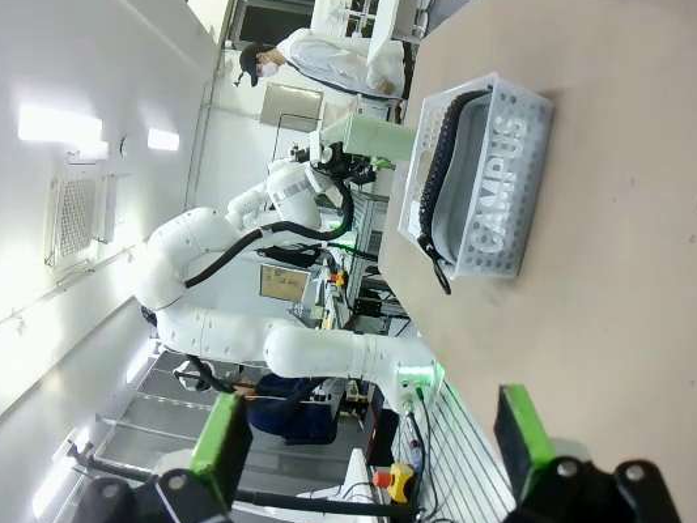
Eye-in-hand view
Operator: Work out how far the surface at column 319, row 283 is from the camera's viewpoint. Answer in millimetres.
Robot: roughly 3296 millimetres
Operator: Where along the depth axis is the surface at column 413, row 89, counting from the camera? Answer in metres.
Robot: roughly 1.119 metres
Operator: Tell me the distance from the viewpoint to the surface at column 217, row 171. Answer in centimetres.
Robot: roughly 517.7 centimetres
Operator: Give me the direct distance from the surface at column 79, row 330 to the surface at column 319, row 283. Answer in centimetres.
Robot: roughly 180.4 centimetres
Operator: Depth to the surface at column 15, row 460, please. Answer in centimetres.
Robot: roughly 214.4 centimetres
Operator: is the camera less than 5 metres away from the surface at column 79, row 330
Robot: yes
